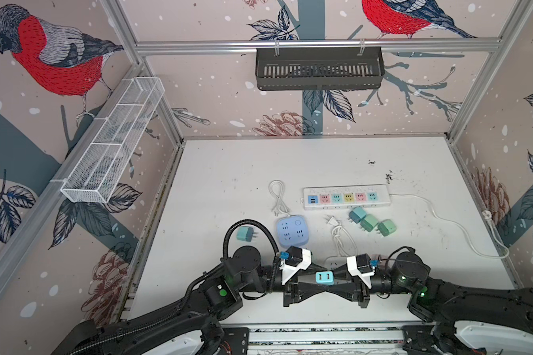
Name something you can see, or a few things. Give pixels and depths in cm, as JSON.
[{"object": "white multicolour power strip", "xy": [347, 197], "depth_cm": 100.6}, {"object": "aluminium front rail", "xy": [299, 344], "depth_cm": 76.1}, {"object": "dark teal charger plug", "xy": [358, 213], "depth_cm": 96.9}, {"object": "white cable of blue cube", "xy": [276, 187], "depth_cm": 106.5}]
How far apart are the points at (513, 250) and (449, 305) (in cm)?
51.5
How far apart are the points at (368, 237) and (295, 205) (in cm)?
27.0
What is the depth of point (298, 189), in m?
1.059
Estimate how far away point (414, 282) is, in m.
0.603
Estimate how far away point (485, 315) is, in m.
0.524
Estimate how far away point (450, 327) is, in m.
0.641
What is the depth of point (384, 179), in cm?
109.3
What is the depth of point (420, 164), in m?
1.141
